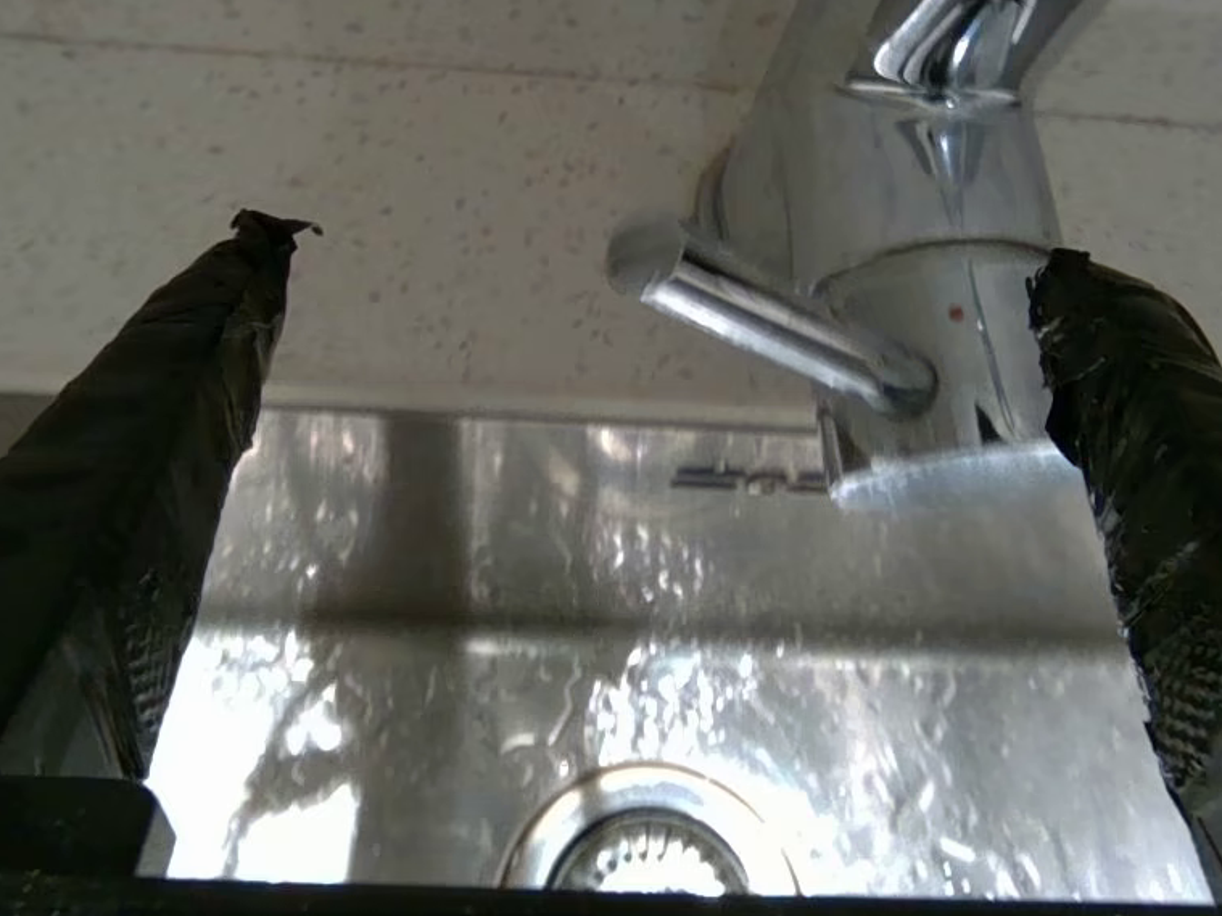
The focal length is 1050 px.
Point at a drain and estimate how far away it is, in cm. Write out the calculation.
Location: (646, 829)
Opposite edges: (529, 824), (767, 832)
Size in pixels = √((767 - 529)² + (832 - 824)²) = 238 px
Actual size ≈ 8.9 cm
Distance = focal length × actual size / size in pixels = 1050 × 8.9 / 238 = 39.3 cm
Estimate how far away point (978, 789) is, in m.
0.404
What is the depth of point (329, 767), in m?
0.395
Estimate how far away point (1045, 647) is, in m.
0.422
